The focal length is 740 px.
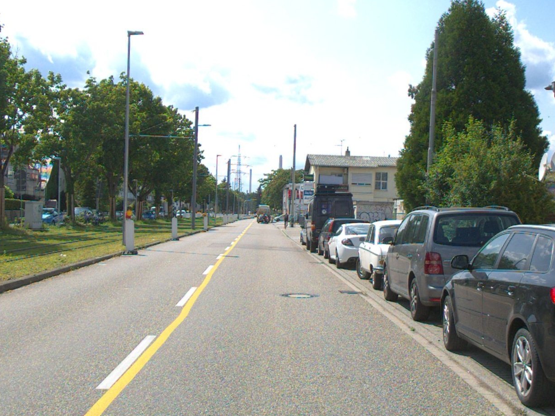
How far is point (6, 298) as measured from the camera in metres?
13.2

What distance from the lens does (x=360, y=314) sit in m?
11.7

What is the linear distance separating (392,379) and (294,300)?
672 centimetres

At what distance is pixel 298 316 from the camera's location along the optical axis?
37.3ft

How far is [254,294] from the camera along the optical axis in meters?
14.2

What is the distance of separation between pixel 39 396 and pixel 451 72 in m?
36.9

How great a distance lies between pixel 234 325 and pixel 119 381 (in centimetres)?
373

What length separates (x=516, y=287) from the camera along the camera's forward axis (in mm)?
6501

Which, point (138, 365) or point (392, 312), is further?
point (392, 312)

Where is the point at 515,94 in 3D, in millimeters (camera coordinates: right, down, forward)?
(13190, -5982, 40654)

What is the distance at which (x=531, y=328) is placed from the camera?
560cm

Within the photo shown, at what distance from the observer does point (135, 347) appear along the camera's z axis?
8.60m

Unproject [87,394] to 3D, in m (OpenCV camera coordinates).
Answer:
(-1.67, 1.56, 6.48)

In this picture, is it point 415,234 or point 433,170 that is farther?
point 433,170

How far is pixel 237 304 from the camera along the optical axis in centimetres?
1279

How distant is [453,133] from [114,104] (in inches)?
1223

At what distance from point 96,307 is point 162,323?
6.87ft

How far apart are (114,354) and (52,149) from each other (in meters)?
48.6

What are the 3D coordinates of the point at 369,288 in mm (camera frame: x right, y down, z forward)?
(2013, 1681, 15953)

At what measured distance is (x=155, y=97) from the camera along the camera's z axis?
245 ft

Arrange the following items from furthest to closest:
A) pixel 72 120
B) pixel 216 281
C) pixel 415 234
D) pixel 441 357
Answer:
pixel 72 120 > pixel 216 281 > pixel 415 234 > pixel 441 357

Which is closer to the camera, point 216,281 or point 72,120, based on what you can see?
point 216,281

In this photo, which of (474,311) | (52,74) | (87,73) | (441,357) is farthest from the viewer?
(87,73)
